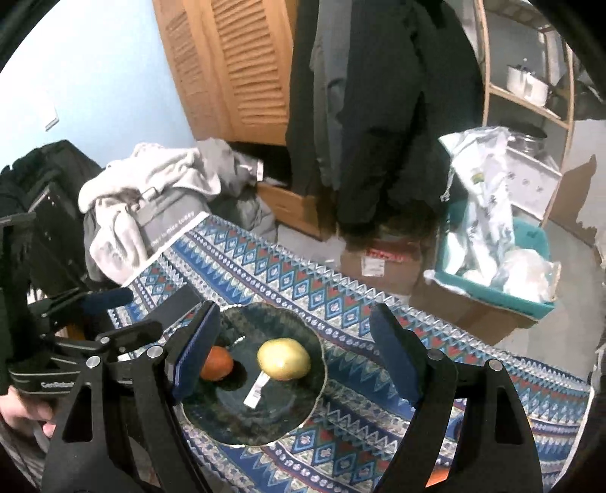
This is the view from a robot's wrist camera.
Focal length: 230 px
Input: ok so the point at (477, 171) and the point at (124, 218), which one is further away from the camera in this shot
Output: point at (124, 218)
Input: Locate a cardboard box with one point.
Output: (383, 266)
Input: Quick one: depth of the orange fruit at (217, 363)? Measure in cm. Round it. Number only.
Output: 31
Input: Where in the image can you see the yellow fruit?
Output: (283, 359)
